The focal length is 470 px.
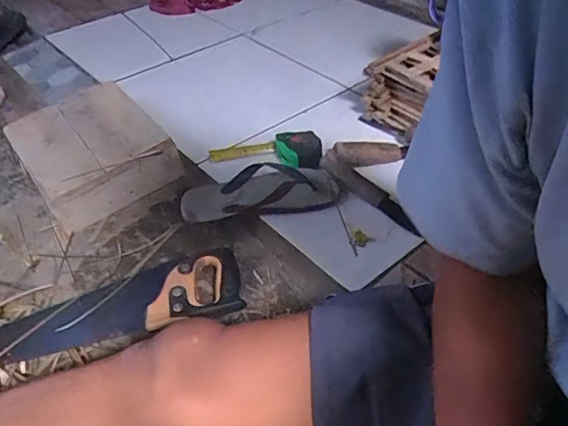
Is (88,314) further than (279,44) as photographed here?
No

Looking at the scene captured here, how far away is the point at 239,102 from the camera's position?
121.2 cm

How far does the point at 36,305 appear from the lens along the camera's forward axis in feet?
2.305

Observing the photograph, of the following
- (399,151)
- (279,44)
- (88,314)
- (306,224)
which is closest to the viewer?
(88,314)

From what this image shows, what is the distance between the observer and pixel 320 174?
2.589 ft

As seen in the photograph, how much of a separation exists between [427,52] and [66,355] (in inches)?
30.87

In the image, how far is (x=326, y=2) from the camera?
1.363 meters

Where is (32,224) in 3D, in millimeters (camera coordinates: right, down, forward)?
(-440, 21, 829)

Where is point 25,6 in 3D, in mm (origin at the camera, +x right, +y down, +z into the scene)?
(-626, -502, 1148)

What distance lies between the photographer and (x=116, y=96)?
80.1 centimetres

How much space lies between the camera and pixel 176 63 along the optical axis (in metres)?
1.141

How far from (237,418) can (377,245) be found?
0.345 m

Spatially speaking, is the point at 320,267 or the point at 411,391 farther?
the point at 320,267

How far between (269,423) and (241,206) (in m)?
0.374

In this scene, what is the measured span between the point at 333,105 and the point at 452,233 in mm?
674

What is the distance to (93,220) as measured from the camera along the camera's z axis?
824mm

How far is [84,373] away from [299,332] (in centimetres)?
23.5

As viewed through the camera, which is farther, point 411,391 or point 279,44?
point 279,44

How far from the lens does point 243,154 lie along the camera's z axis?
873 millimetres

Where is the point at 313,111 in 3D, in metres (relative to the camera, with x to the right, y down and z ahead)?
(0.060, -0.208, 0.963)

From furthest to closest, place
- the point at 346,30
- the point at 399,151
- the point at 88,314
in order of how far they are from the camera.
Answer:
the point at 346,30 → the point at 399,151 → the point at 88,314

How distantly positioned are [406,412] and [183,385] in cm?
21.1

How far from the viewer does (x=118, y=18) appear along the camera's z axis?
1.272 meters
